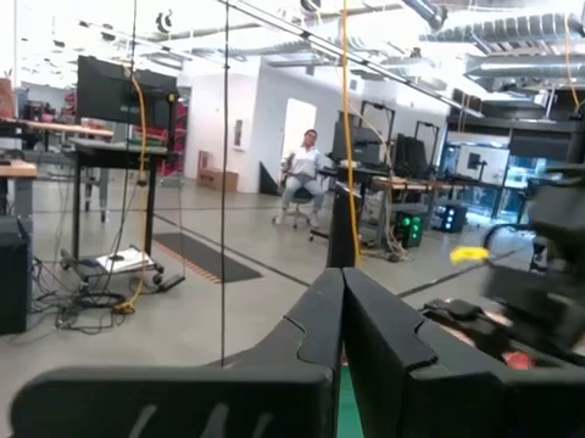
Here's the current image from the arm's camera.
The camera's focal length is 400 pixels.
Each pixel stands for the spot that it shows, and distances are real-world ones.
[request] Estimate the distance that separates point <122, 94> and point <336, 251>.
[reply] 1.88 meters.
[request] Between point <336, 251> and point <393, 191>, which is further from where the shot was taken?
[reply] Point <393, 191>.
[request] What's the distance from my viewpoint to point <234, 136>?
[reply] 6.62 meters.
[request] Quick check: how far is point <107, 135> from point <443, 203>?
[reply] 4.61 meters.
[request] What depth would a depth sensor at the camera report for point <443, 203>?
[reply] 5.81 meters.
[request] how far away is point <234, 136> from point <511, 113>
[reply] 4.18 meters.
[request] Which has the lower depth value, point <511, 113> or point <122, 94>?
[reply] Point <122, 94>.
